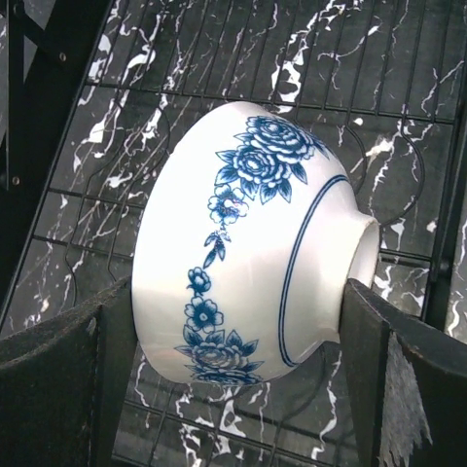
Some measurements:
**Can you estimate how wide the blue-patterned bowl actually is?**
about 7.0 centimeters

